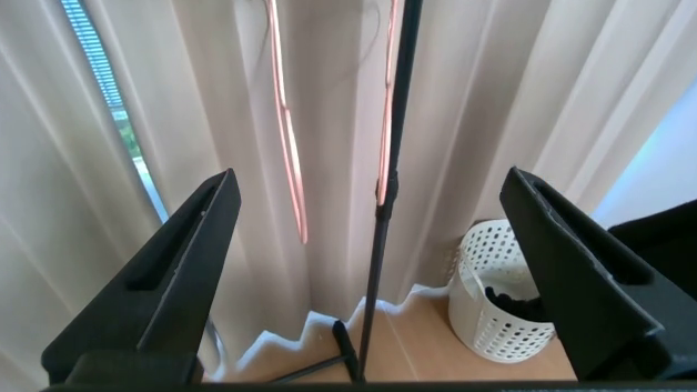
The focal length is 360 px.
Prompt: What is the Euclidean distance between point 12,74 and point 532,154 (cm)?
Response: 110.7cm

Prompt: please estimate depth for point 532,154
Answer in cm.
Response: 101.5cm

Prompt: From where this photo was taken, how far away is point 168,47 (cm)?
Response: 53.0cm

